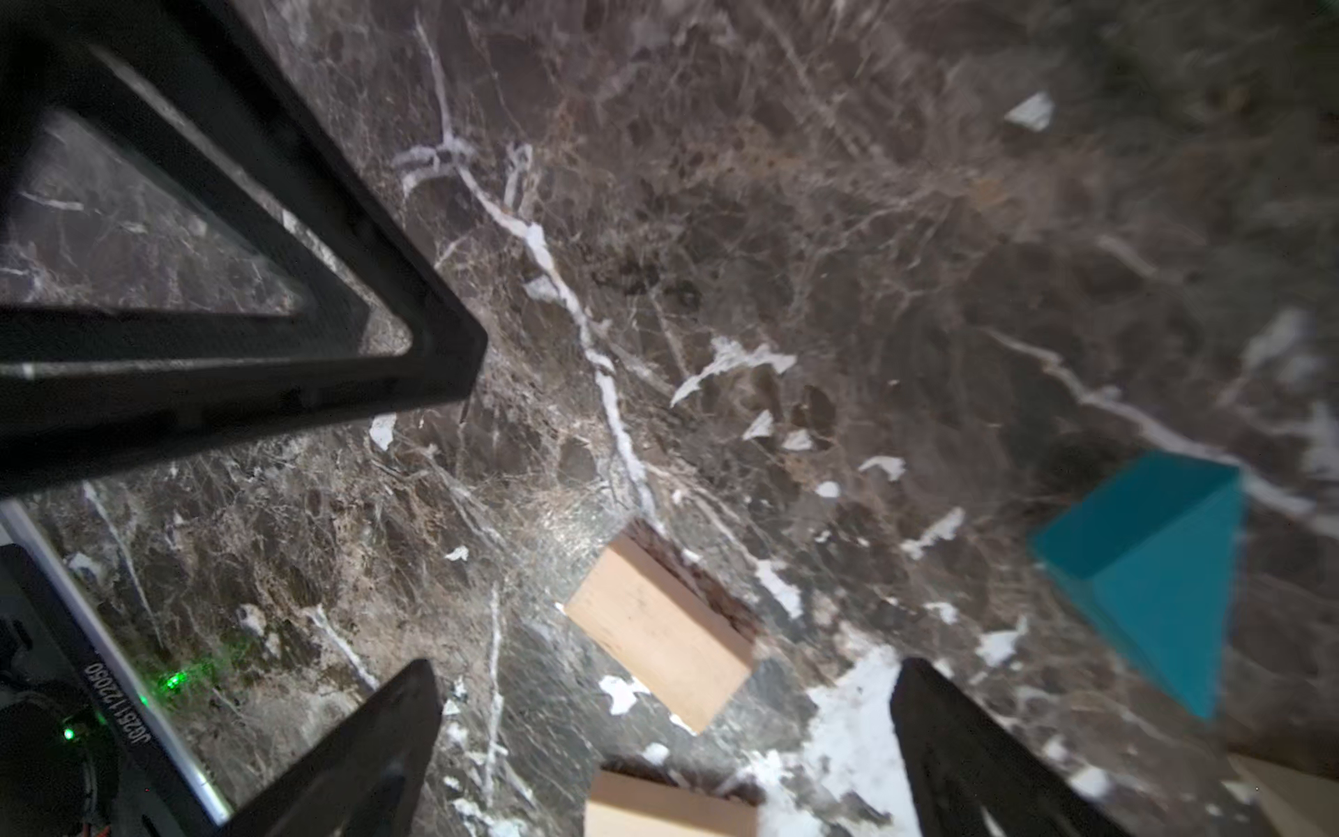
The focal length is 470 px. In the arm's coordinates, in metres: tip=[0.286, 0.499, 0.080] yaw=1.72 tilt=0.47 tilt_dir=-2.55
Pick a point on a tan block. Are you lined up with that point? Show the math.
Tan block: pixel (671, 640)
Where the gripper would land: (710, 565)
Error right in the picture ≈ -0.010 m
Error up in the picture ≈ -0.020 m
Picture right, in the arm's axes = (cos(yaw), sin(yaw)) = (cos(1.72), sin(1.72)) = (-0.149, 0.989)
Picture up, in the arm's axes = (-sin(yaw), cos(yaw)) = (-0.989, -0.149)
Move = error right * picture right + error up * picture up = -0.010 * (-0.149, 0.989) + (-0.020) * (-0.989, -0.149) = (0.021, -0.007) m
Target = tip + move = (0.286, 0.499) + (0.021, -0.007) = (0.307, 0.492) m
Distance to move = sqrt(0.021^2 + (-0.007)^2) = 0.022 m
Lined up (within 0.02 m)? 0.022 >= 0.02, so no
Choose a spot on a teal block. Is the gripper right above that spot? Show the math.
Teal block: pixel (1137, 553)
Where the gripper would land: (710, 565)
Error right in the picture ≈ 0.105 m
Error up in the picture ≈ 0.022 m
Picture right, in the arm's axes = (cos(yaw), sin(yaw)) = (cos(1.72), sin(1.72)) = (-0.149, 0.989)
Picture up, in the arm's axes = (-sin(yaw), cos(yaw)) = (-0.989, -0.149)
Move = error right * picture right + error up * picture up = 0.105 * (-0.149, 0.989) + 0.022 * (-0.989, -0.149) = (-0.037, 0.101) m
Target = tip + move = (0.286, 0.499) + (-0.037, 0.101) = (0.249, 0.600) m
Distance to move = sqrt((-0.037)^2 + 0.101^2) = 0.108 m
Lined up (within 0.02 m)? 0.108 >= 0.02, so no
